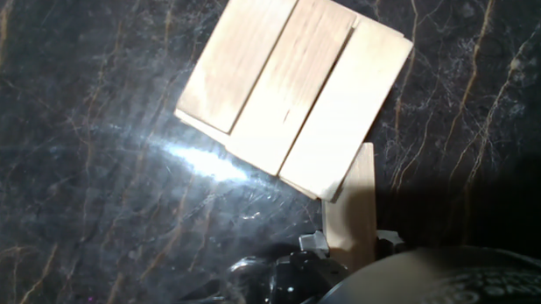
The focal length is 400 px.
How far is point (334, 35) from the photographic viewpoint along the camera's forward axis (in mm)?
168

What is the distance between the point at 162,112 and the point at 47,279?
0.12m

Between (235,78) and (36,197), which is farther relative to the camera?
(36,197)

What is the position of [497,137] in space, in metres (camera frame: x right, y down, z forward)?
(0.135, -0.008, 0.234)

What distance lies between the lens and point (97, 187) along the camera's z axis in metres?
0.23

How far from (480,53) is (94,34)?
231mm

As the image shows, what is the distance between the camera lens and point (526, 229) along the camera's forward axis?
231 mm

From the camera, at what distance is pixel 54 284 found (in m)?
0.23

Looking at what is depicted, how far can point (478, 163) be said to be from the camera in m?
0.23

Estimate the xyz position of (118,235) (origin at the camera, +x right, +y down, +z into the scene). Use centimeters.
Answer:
(-8.8, 4.8, 23.3)

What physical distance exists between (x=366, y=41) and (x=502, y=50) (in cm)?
12.2

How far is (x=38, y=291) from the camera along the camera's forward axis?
23.2 centimetres

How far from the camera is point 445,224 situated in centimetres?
23.2

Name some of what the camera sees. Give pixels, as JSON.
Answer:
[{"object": "single pale block", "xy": [354, 201]}]

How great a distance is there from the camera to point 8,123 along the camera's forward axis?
237 millimetres

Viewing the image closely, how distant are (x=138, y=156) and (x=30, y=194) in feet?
0.22

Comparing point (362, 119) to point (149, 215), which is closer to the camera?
point (362, 119)

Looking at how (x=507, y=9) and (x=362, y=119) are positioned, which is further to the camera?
(x=507, y=9)
